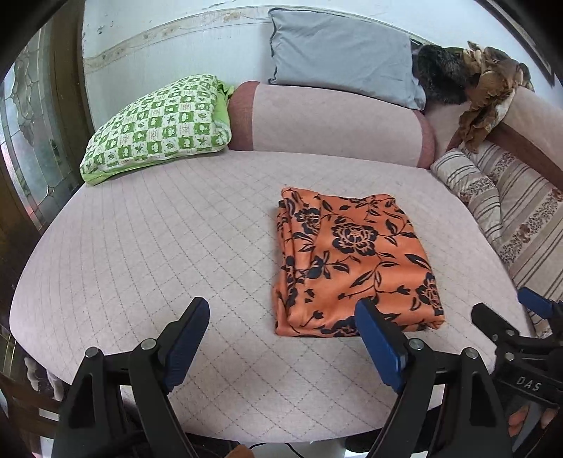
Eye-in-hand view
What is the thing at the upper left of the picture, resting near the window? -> a green and white patterned pillow
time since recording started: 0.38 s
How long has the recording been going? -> The recording has been going for 0.38 seconds.
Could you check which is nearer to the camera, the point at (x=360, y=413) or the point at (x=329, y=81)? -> the point at (x=360, y=413)
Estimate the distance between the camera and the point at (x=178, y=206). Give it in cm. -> 42.2 centimetres
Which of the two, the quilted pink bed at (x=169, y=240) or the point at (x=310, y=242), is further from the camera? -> the quilted pink bed at (x=169, y=240)
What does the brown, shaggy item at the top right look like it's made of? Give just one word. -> Fur
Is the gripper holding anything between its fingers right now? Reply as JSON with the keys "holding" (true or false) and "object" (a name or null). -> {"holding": false, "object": null}
